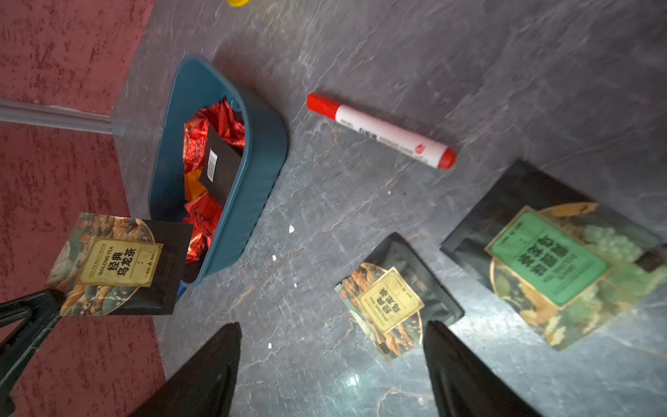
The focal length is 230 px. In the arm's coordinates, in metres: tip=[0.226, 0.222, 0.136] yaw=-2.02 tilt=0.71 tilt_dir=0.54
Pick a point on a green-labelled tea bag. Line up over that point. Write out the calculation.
Green-labelled tea bag: pixel (551, 256)
Spot straight below the gripper: (417, 257)
Gap right in the picture ≈ 0.082 m
Gap up in the picture ≈ 0.017 m
Picture right, in the arm's axes = (cos(yaw), sin(yaw)) = (cos(-2.02), sin(-2.02)) = (-0.434, -0.901)
Picture up, in the arm's axes = (-sin(yaw), cos(yaw)) = (0.901, -0.434)
Move = gap right × picture right + gap up × picture up = 0.082 × (-0.434, -0.901) + 0.017 × (0.901, -0.434) = (-0.020, -0.081) m
Target = tip + move = (0.226, 0.222) + (-0.020, -0.081) = (0.206, 0.141) m
Distance to move = √((-0.020)² + (-0.081)²) = 0.083 m
Lined up before moving (within 0.02 m)? 0.083 ≥ 0.02, so no
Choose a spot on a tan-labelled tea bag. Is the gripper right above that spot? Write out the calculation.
Tan-labelled tea bag: pixel (118, 263)
Spot straight below the gripper: (417, 257)
Gap right in the picture ≈ -0.205 m
Gap up in the picture ≈ -0.008 m
Picture right, in the arm's axes = (cos(yaw), sin(yaw)) = (cos(-2.02), sin(-2.02)) = (-0.434, -0.901)
Picture up, in the arm's axes = (-sin(yaw), cos(yaw)) = (0.901, -0.434)
Move = gap right × picture right + gap up × picture up = -0.205 × (-0.434, -0.901) + (-0.008) × (0.901, -0.434) = (0.082, 0.188) m
Target = tip + move = (0.226, 0.222) + (0.082, 0.188) = (0.308, 0.410) m
Distance to move = √(0.082² + 0.188²) = 0.205 m
Lined up (within 0.02 m)? 0.205 ≥ 0.02, so no
